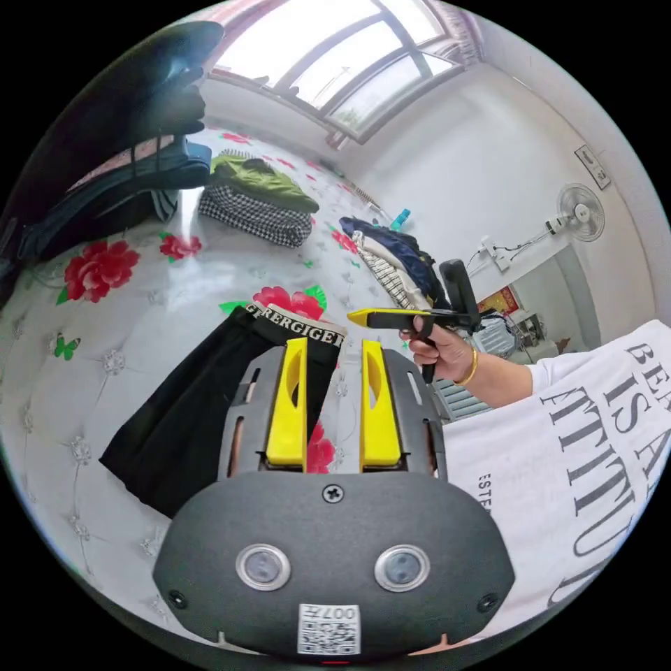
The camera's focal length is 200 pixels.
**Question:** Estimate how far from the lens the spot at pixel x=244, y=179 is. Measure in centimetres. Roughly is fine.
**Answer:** The camera is separated from the spot at pixel x=244, y=179 by 27cm.

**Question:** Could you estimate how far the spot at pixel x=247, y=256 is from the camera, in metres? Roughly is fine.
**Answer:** Seen from the camera, the spot at pixel x=247, y=256 lies at a depth of 0.33m.

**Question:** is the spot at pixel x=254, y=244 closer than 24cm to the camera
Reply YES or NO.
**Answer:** NO

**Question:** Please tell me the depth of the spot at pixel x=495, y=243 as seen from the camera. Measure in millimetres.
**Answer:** The camera sees the spot at pixel x=495, y=243 at a depth of 1155mm.

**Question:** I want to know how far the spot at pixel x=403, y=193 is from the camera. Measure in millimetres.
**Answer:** From where the picture was taken, the spot at pixel x=403, y=193 is about 1386mm away.

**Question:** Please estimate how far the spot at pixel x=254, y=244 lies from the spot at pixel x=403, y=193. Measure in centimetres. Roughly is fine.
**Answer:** As the crow flies, the spot at pixel x=254, y=244 to the spot at pixel x=403, y=193 is 167cm.

